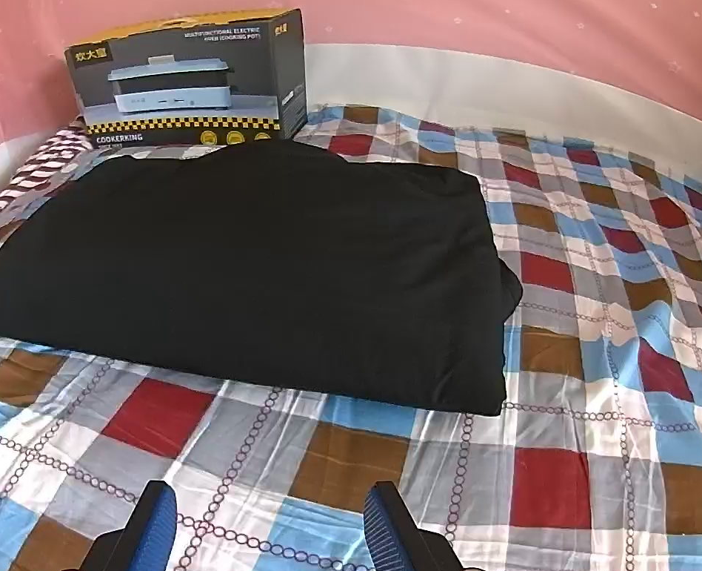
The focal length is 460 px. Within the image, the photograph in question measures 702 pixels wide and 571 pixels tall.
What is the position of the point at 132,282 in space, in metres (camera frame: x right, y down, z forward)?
(-0.189, -0.008, 0.370)

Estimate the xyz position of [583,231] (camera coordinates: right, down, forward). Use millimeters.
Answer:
(355, -96, 633)

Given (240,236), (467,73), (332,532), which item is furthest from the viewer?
(467,73)

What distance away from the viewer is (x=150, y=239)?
40.1cm

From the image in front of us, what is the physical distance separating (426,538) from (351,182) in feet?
1.321

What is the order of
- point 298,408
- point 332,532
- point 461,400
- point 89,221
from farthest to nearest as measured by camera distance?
point 89,221 → point 298,408 → point 461,400 → point 332,532

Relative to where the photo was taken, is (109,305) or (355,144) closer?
(109,305)

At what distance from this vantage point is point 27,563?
20.1 cm

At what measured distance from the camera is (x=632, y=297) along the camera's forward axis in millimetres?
513

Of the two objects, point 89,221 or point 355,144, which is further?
point 355,144

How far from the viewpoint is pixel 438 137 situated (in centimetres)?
83.2

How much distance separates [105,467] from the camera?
0.900 feet

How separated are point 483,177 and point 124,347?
610 mm

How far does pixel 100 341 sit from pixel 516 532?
36.4cm

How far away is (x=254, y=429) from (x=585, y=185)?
0.740 metres

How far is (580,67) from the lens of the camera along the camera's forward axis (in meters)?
0.769

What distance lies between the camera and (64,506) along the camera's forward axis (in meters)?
0.243

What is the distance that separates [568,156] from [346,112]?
451mm

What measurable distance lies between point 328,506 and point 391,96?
830 mm

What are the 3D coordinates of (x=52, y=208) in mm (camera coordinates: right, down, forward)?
(-348, -111, 462)

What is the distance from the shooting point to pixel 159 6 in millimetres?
827

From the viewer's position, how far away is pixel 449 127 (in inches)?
34.99

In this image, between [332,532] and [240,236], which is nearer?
[332,532]
